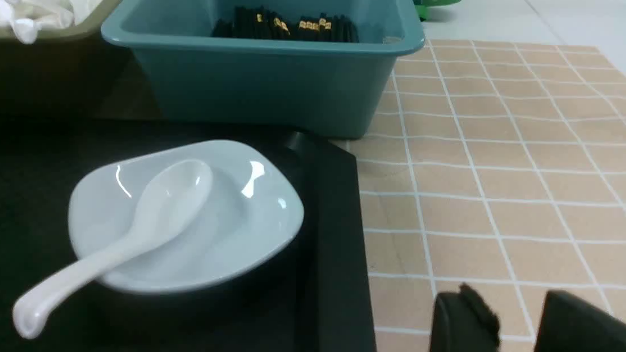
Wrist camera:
Input: what depth is the brown table near (x=508, y=180) at
Use inches. Digits only.
Output: 15.2
Input: distance camera the plate near (x=237, y=230)
Use inches. Digits only.
Output: 11.6
Input: In terms of distance from the camera, does point (x=292, y=90) exceed point (x=245, y=335)?
Output: Yes
